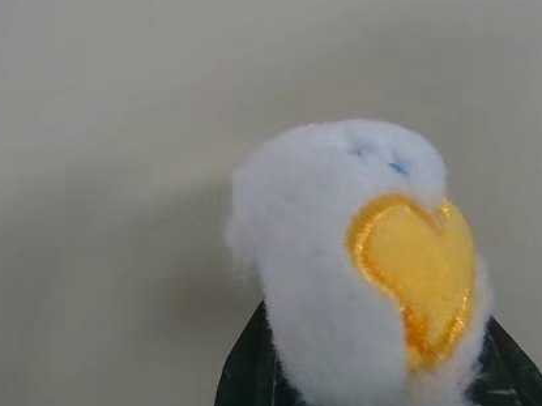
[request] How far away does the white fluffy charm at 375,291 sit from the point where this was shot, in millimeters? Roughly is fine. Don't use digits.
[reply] Sixty millimetres.
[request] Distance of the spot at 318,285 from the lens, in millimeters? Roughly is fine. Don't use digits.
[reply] Sixty-three millimetres.
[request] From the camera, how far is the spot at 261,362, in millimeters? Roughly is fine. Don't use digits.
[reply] Sixty-six millimetres.
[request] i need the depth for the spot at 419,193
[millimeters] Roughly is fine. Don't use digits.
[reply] Seventy millimetres.
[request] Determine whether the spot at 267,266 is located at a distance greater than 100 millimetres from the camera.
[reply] No.
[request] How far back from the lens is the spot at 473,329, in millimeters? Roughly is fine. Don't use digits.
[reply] Sixty-five millimetres.
